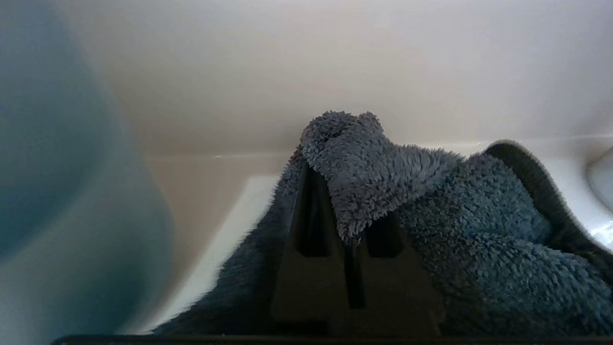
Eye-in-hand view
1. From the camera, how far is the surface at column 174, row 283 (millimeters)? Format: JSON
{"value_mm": 142}
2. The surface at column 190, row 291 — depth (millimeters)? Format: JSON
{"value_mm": 138}
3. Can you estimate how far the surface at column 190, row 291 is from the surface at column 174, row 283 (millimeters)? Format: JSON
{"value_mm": 10}
